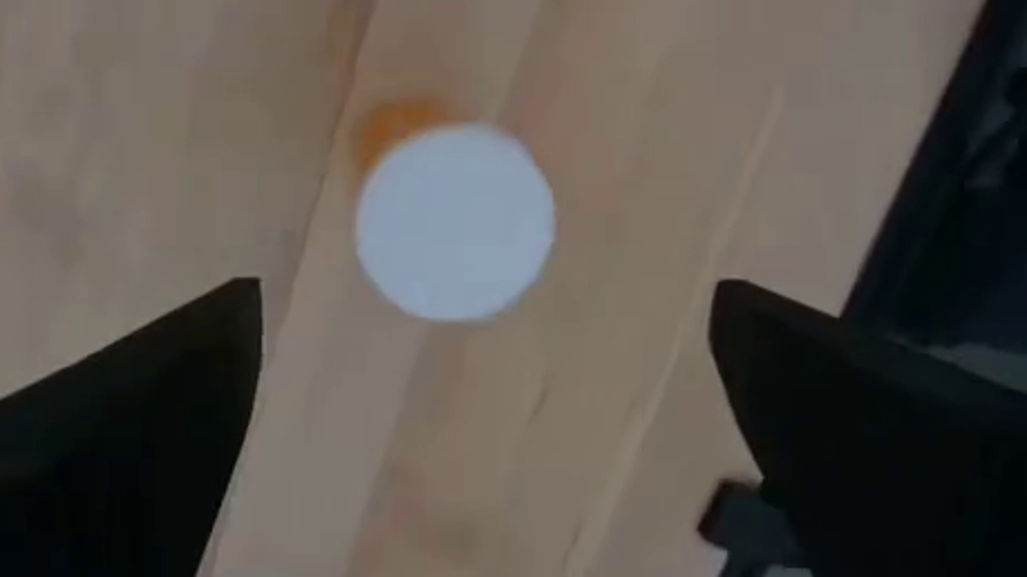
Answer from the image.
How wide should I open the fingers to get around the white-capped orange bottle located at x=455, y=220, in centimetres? roughly 4 centimetres
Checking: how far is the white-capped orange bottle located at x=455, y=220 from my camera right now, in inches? roughly 6 inches
